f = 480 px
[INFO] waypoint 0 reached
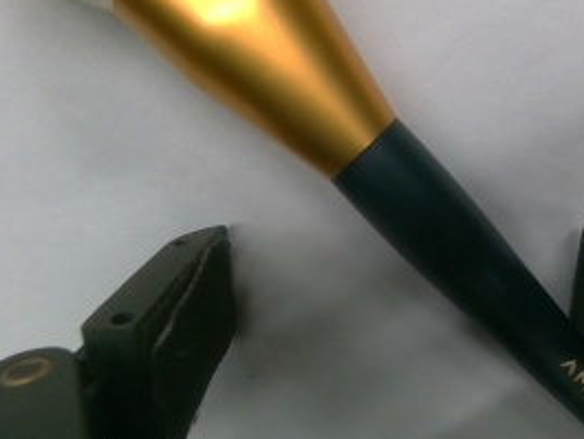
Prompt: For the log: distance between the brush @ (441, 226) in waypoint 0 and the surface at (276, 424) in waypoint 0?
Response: 66 mm

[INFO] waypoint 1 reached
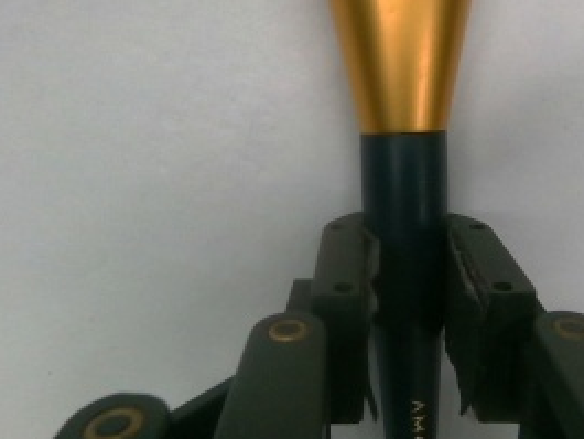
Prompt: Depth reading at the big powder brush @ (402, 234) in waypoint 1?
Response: 82 mm

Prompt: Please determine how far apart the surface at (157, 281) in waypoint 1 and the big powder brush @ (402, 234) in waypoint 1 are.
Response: 57 mm

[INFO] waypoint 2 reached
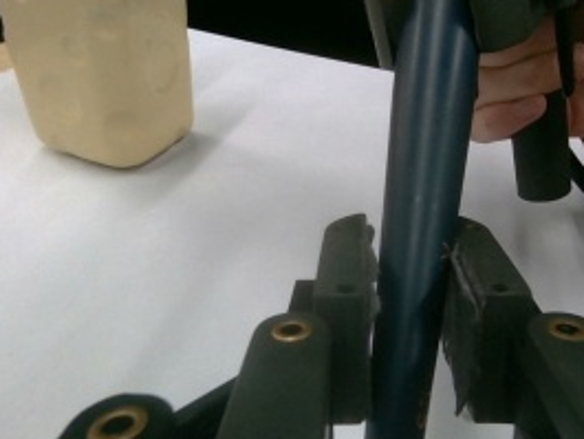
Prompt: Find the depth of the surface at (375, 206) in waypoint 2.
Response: 315 mm

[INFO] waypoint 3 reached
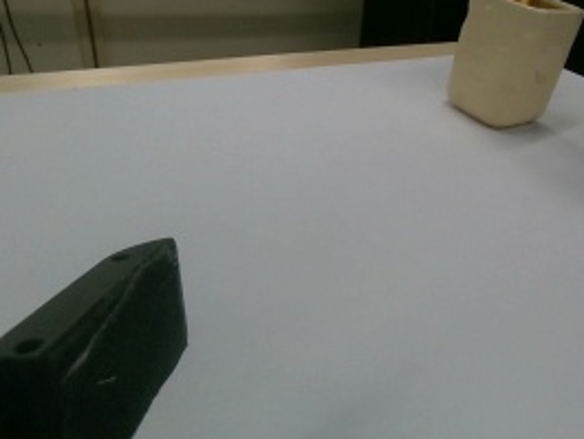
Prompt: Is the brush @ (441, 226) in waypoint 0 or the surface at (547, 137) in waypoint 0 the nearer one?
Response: the brush @ (441, 226) in waypoint 0

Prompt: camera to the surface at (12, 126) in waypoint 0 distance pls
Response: 109 mm

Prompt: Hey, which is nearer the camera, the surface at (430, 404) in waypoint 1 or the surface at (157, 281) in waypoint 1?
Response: the surface at (430, 404) in waypoint 1

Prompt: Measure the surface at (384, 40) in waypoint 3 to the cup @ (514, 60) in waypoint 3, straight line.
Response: 1174 mm

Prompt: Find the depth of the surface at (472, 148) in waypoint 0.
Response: 96 mm

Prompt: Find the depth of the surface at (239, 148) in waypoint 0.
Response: 103 mm

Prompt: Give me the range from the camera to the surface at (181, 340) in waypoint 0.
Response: 72 mm

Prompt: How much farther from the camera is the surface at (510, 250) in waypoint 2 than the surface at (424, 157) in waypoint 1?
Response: 207 mm

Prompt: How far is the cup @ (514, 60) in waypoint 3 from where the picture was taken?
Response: 389 mm

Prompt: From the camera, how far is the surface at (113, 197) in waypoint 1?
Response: 107 mm

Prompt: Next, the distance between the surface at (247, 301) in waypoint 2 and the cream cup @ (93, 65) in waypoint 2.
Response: 157 mm

